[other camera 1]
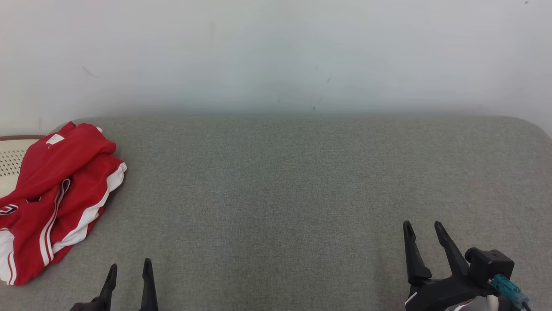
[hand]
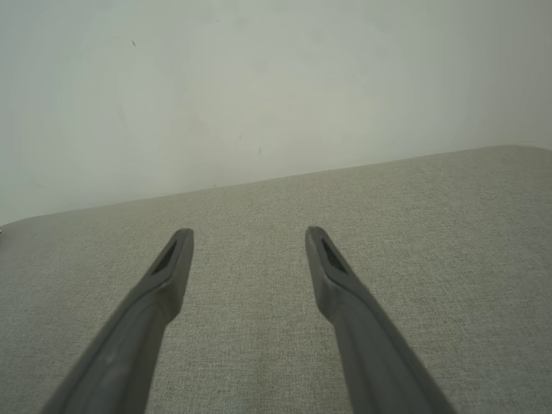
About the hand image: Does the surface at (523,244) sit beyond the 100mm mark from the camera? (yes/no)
yes
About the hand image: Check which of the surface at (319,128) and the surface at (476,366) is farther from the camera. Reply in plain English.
Between the surface at (476,366) and the surface at (319,128), the one that lies farther from the camera is the surface at (319,128).
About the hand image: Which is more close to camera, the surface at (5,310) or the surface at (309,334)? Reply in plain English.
Between the surface at (5,310) and the surface at (309,334), the one closer to the camera is the surface at (309,334).
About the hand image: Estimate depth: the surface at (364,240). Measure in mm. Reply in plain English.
Seen from the camera, the surface at (364,240) lies at a depth of 275mm.
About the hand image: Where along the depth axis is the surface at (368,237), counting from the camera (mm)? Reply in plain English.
The estimated depth of the surface at (368,237) from the camera is 277mm.
